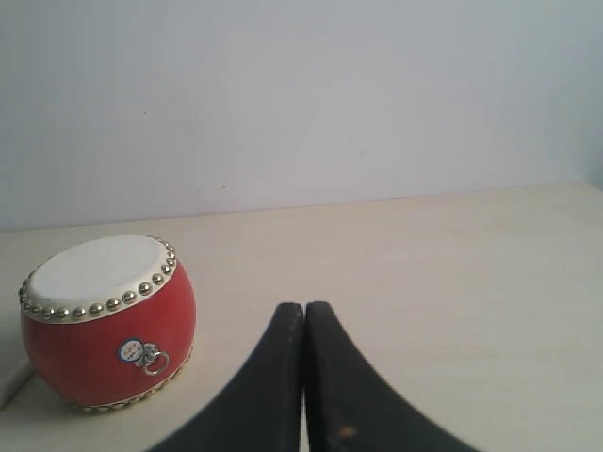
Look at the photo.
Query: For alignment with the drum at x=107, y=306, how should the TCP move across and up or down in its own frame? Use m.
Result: left: 0.139 metres, then down: 0.113 metres
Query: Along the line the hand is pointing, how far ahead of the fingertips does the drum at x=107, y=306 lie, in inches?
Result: ~7.7 inches
